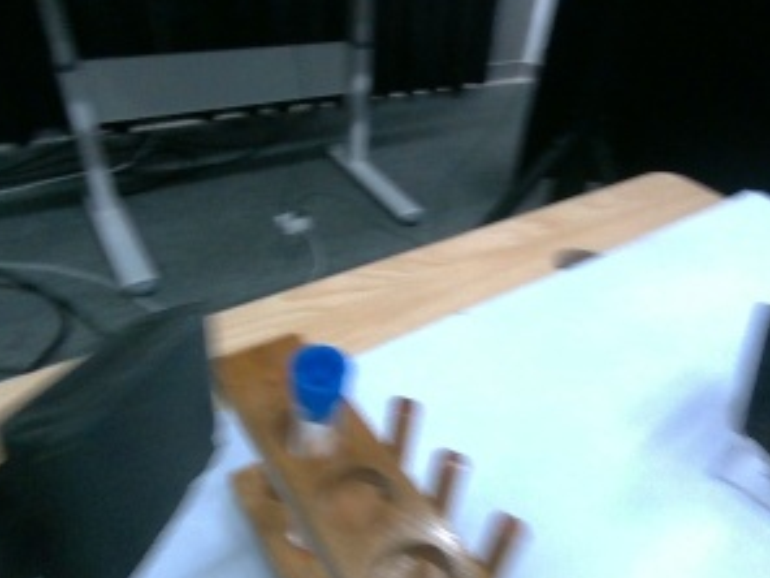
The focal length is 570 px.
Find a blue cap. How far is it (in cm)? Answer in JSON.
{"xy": [321, 363], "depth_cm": 15.9}
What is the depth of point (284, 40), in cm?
194.4
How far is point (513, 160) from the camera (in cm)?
208.3
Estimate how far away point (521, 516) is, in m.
0.27
